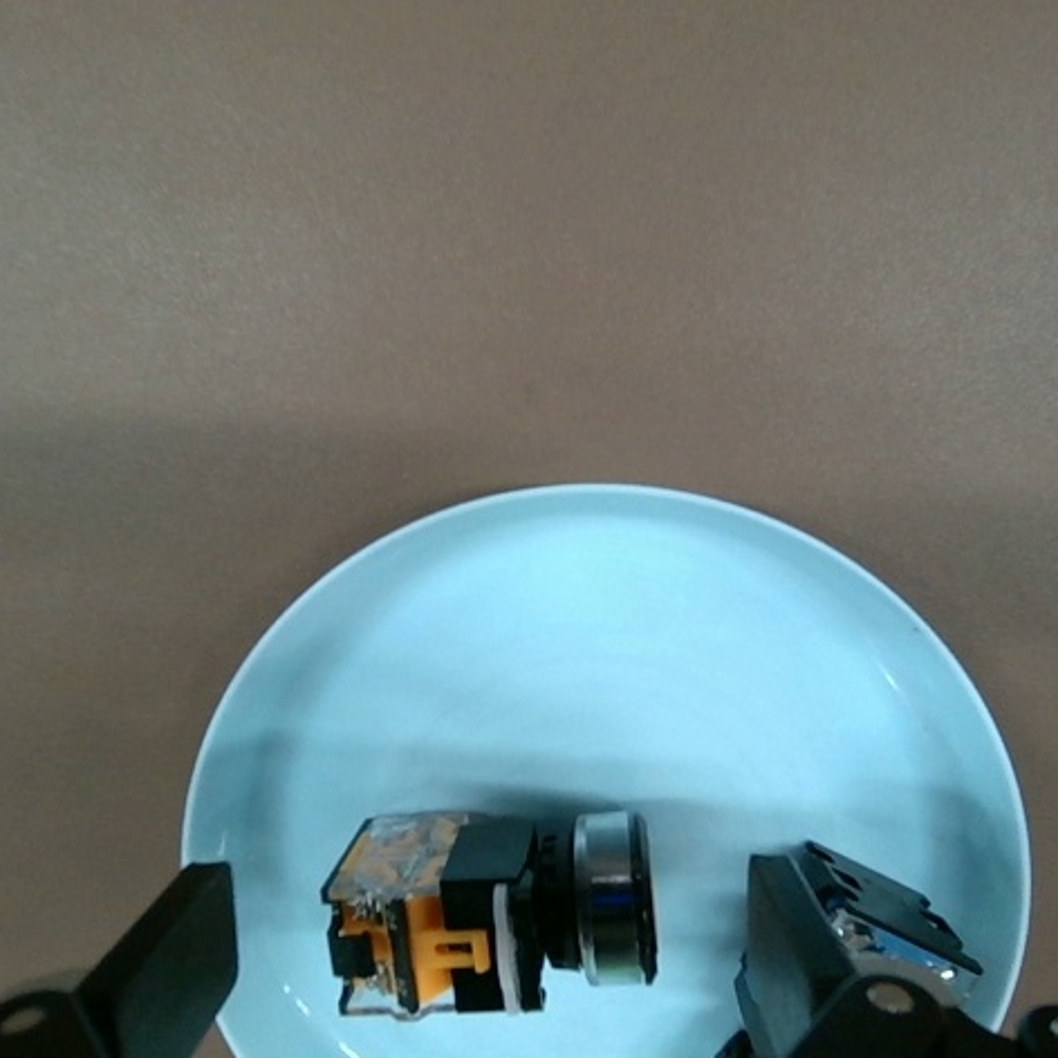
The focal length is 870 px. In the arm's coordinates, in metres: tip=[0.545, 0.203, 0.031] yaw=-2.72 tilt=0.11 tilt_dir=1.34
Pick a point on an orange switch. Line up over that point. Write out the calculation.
Orange switch: pixel (487, 915)
Spot straight below the gripper: (506, 834)
Error right in the picture ≈ -0.003 m
Error up in the picture ≈ -0.012 m
Picture right, in the arm's axes = (cos(yaw), sin(yaw)) = (cos(-2.72), sin(-2.72)) = (-0.912, -0.409)
Picture up, in the arm's axes = (-sin(yaw), cos(yaw)) = (0.409, -0.912)
Move = error right × picture right + error up × picture up = -0.003 × (-0.912, -0.409) + (-0.012) × (0.409, -0.912) = (-0.002, 0.012) m
Goal = tip + move = (0.545, 0.203) + (-0.002, 0.012) = (0.543, 0.215) m
Distance to move = √((-0.002)² + 0.012²) = 0.012 m
Lined up already (within 0.02 m)? 0.012 < 0.02, so yes
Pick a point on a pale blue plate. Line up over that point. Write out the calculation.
Pale blue plate: pixel (615, 653)
Spot straight below the gripper: (506, 834)
Error right in the picture ≈ 0.023 m
Error up in the picture ≈ 0.031 m
Picture right, in the arm's axes = (cos(yaw), sin(yaw)) = (cos(-2.72), sin(-2.72)) = (-0.912, -0.409)
Picture up, in the arm's axes = (-sin(yaw), cos(yaw)) = (0.409, -0.912)
Move = error right × picture right + error up × picture up = 0.023 × (-0.912, -0.409) + 0.031 × (0.409, -0.912) = (-0.008, -0.038) m
Goal = tip + move = (0.545, 0.203) + (-0.008, -0.038) = (0.537, 0.165) m
Distance to move = √((-0.008)² + (-0.038)²) = 0.039 m
Lined up already (within 0.02 m)? 0.039 ≥ 0.02, so no
